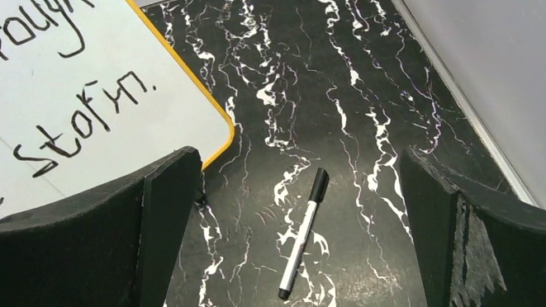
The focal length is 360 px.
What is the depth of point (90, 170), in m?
0.35
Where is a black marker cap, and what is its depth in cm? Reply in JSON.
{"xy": [322, 175], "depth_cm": 41.4}
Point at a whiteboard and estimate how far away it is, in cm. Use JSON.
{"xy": [88, 101], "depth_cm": 34.4}
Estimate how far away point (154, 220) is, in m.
0.10
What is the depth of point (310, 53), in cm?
54.2
